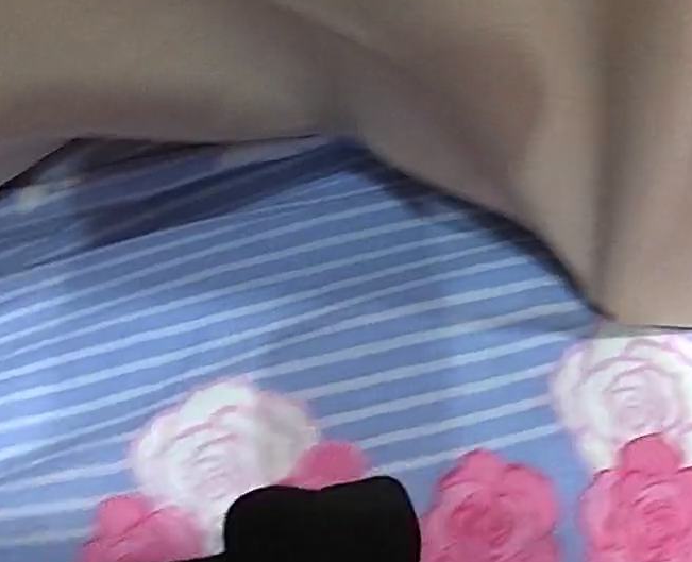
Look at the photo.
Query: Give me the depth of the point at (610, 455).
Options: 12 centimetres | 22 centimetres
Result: 12 centimetres
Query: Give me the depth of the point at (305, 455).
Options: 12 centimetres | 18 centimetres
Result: 12 centimetres
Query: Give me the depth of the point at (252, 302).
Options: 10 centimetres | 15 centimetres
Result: 15 centimetres
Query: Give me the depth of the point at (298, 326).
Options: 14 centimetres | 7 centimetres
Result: 14 centimetres
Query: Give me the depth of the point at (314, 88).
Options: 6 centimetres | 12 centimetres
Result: 12 centimetres
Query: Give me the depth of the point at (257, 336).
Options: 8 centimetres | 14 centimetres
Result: 14 centimetres
